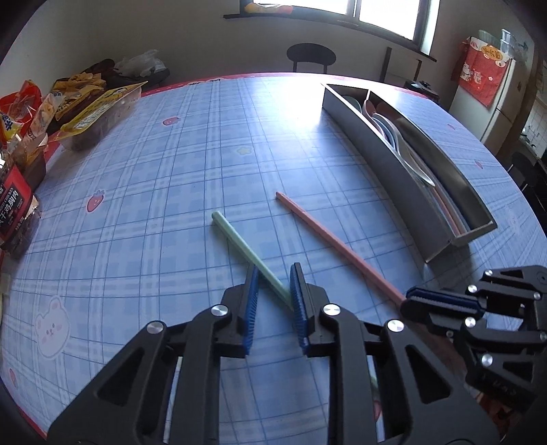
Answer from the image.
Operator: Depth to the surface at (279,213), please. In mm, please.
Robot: about 162 mm
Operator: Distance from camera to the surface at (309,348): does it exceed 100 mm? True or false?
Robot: false
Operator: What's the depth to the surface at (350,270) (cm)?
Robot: about 13.5 cm
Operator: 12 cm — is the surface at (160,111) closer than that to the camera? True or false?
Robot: false
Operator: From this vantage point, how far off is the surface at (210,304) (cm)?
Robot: about 11.8 cm
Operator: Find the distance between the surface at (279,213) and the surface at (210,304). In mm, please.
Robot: about 84 mm
